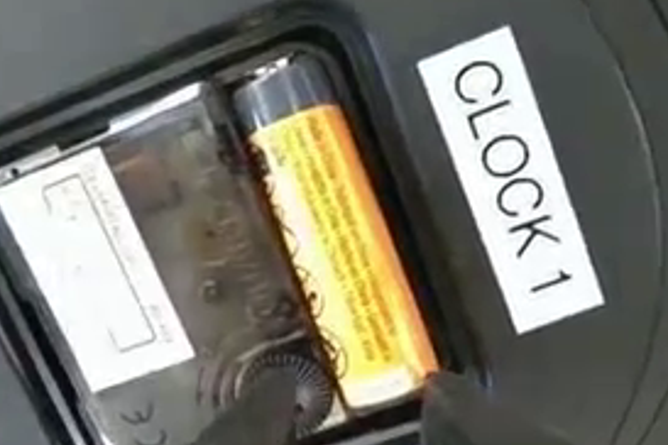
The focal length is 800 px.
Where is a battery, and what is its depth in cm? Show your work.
Location: (334, 257)
Edges: (278, 66), (397, 400)
Size in the image = √((397 − 278)² + (400 − 66)²) = 355 px
True size ≈ 4.8 cm
Depth = focal length × true size / size in the image = 800 × 4.8 / 355 = 10.8 cm
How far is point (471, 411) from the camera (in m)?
0.089
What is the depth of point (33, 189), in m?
0.105
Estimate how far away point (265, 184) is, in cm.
10.4
